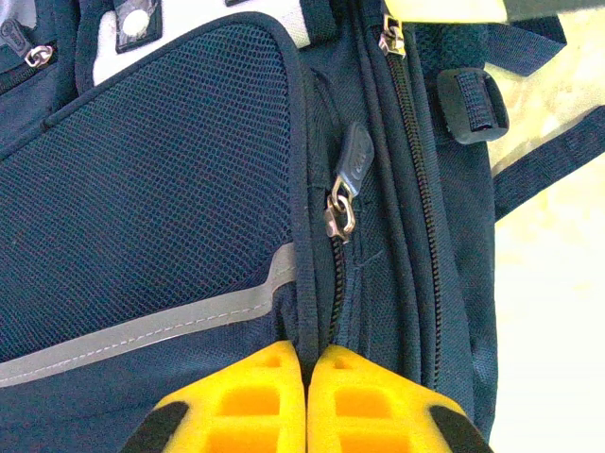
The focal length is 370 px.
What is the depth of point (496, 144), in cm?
24.2
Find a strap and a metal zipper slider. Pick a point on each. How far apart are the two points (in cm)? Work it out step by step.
Strap: pixel (579, 145), depth ~ 23.5 cm
Metal zipper slider: pixel (355, 159), depth ~ 11.1 cm
Gap in the image plane ~ 16.4 cm
Depth gap = 23.5 - 11.1 = 12.4 cm
Total distance = sqrt(gap in the image plane**2 + depth gap**2) = sqrt(16.4**2 + 12.4**2) = 20.6 cm
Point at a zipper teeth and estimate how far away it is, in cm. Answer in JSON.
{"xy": [395, 63], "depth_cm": 13.3}
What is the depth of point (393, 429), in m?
0.058
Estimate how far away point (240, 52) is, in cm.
12.6
